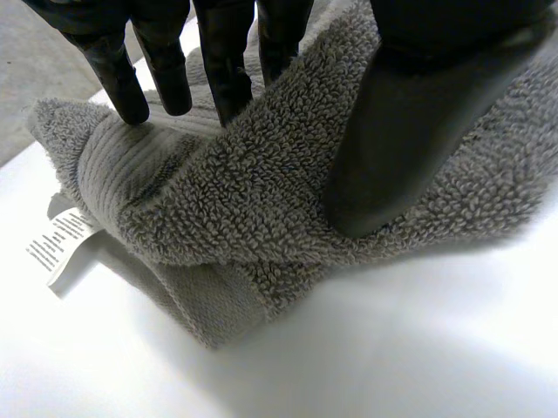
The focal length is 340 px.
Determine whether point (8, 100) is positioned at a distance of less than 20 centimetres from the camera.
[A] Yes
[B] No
B
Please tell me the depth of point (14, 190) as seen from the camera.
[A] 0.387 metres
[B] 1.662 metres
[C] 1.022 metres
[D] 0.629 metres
A
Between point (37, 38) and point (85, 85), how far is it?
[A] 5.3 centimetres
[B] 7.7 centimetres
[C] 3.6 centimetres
B
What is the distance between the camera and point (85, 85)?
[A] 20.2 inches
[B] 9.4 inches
A
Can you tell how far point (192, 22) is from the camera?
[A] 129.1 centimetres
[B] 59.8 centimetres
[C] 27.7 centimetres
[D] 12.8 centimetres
B
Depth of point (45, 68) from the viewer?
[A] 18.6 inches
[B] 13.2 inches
A
